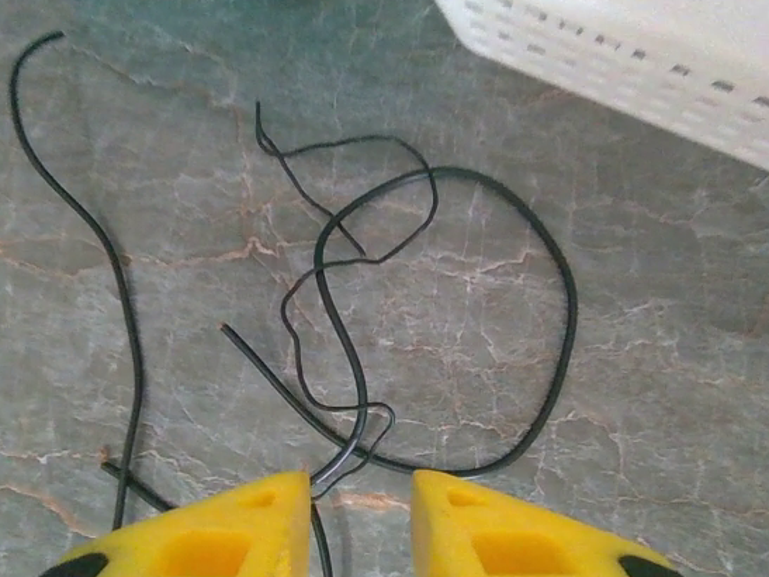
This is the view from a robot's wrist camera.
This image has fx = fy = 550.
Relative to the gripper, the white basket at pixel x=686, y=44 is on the right.
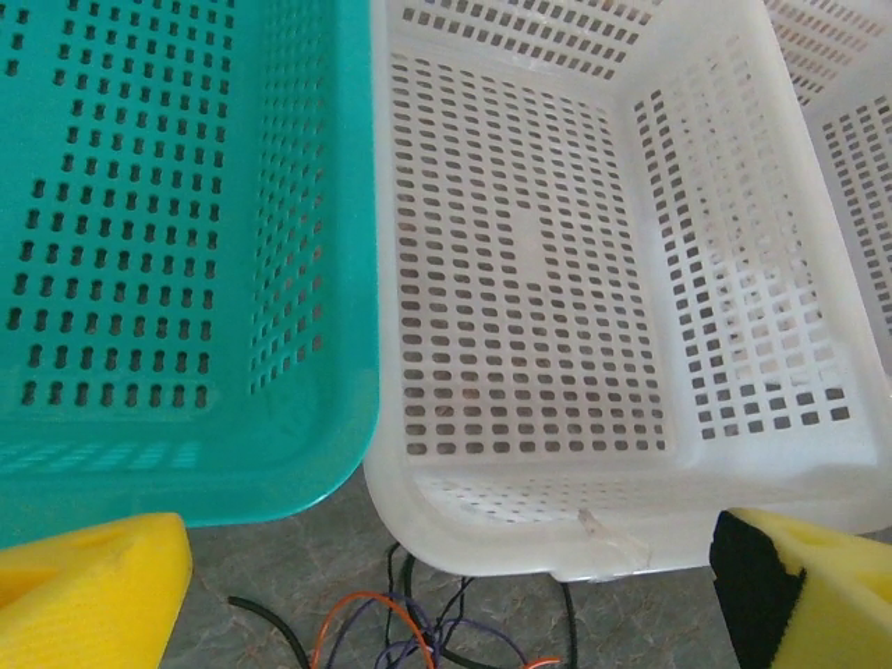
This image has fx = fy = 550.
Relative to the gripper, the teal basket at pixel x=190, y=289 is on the left.
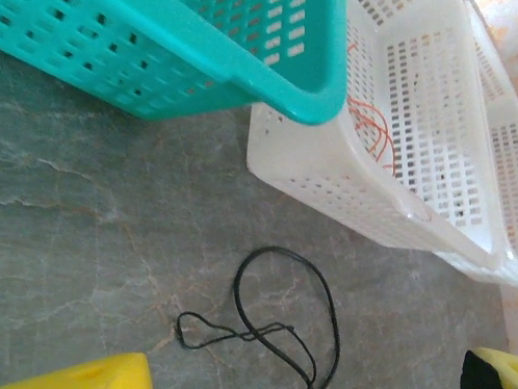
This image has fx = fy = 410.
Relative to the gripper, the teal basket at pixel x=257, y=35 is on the left.
